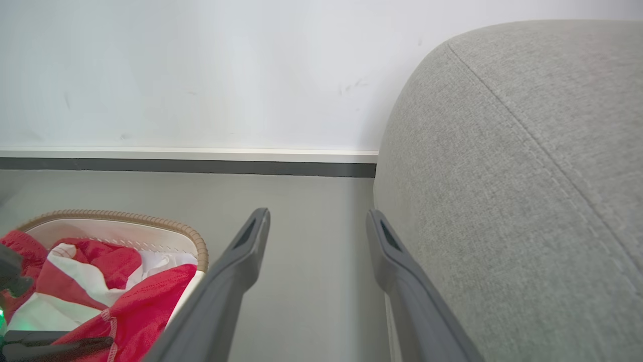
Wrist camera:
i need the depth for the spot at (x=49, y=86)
I'd say 45.0 centimeters.
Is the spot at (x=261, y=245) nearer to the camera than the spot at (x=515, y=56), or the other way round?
Pretty sure it's the spot at (x=261, y=245).
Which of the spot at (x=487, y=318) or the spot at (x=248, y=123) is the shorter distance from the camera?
That would be the spot at (x=487, y=318).
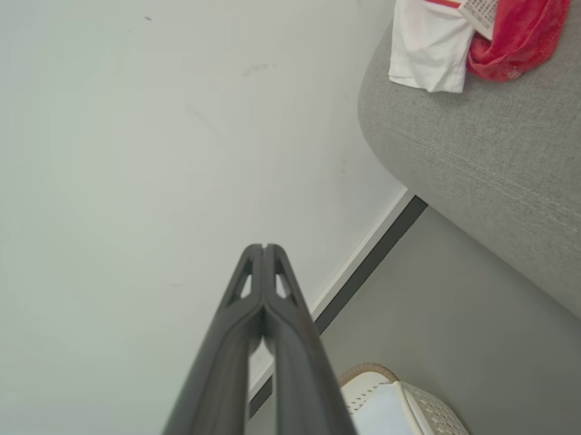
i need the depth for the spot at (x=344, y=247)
I'd say 71.5 centimeters.
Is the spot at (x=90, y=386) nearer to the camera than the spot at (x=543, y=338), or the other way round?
Pretty sure it's the spot at (x=543, y=338).
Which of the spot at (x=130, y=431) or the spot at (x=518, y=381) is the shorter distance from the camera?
That would be the spot at (x=518, y=381).
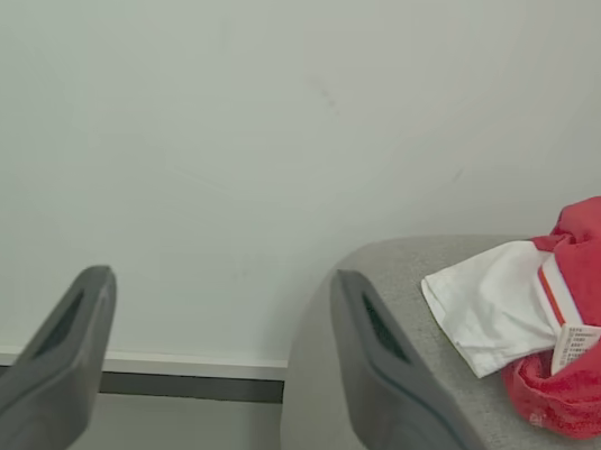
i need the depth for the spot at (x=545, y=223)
I'd say 67.2 centimeters.
